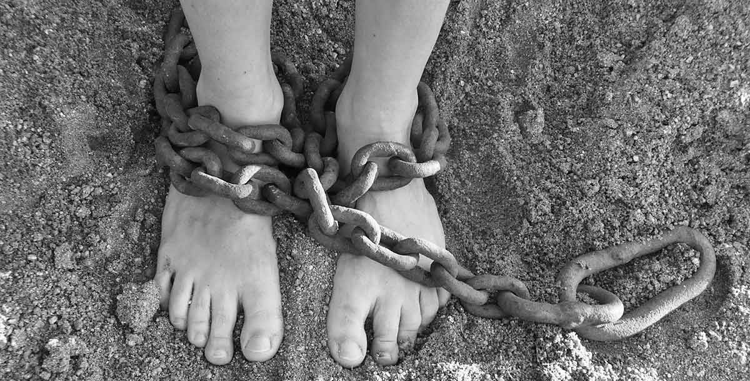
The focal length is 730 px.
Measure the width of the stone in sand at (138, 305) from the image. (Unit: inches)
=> 1.6 inches
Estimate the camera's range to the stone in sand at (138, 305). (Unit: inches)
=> 23.8 inches
